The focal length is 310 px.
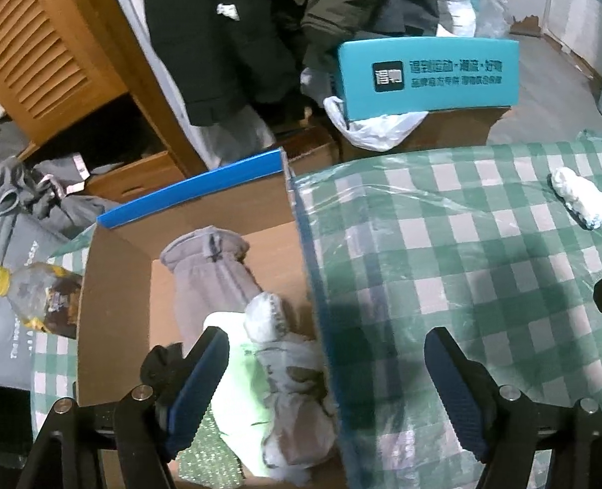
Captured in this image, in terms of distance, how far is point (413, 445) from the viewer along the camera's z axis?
0.206m

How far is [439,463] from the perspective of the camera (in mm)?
192

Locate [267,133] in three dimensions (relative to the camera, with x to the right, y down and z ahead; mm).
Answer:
(-92, -298, 781)

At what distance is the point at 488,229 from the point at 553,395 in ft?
0.648

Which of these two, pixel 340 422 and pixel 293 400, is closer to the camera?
pixel 340 422

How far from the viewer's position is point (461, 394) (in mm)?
72

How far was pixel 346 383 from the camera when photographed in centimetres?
24.8

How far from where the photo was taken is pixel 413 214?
1.020ft

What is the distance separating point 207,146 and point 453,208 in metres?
0.557

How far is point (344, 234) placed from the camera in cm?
31.7

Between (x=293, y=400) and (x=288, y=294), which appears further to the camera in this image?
(x=288, y=294)

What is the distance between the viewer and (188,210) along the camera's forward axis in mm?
297

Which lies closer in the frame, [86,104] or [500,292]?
[500,292]

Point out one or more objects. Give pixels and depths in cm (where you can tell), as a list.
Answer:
- pale green cloth [240,390]: 23.6 cm
- blue-edged cardboard box [208,196]: 28.2 cm
- grey sock [212,280]: 27.8 cm
- crumpled grey-white cloth [291,405]: 19.1 cm
- wooden cabinet [38,31]
- green checked table [476,271]: 27.5 cm

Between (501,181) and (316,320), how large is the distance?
0.967 feet

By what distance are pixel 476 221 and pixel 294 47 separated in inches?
16.75

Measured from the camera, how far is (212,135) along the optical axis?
65.7cm

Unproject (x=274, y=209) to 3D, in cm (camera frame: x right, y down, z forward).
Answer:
(-2.8, -3.7, 31.9)
